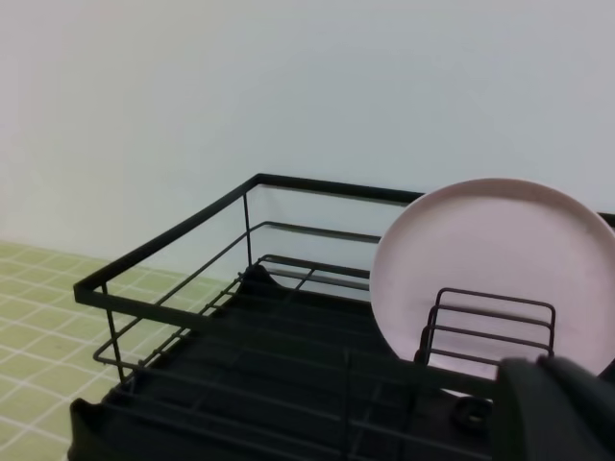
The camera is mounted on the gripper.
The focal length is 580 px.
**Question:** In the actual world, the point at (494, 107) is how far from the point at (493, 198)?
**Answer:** 9.8 centimeters

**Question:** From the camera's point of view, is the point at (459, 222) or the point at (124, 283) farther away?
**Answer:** the point at (124, 283)

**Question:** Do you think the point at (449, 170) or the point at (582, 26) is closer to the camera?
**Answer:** the point at (582, 26)

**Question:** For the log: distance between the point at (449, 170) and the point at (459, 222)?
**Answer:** 9.1 centimeters

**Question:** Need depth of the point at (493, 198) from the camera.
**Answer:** 46.3 centimeters

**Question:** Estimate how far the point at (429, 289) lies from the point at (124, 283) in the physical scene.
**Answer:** 36.8 centimeters

